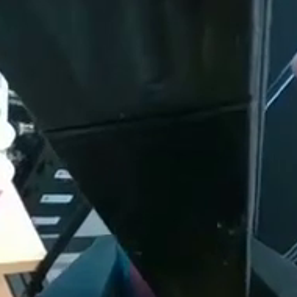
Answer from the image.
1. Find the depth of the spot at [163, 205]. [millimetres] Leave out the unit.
67
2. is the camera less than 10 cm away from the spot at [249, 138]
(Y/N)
Y
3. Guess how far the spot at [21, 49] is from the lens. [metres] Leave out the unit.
0.054
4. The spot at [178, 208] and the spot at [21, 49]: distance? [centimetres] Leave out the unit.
2.9
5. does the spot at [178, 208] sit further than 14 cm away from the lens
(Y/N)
N
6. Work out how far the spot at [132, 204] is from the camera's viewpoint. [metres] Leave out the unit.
0.067
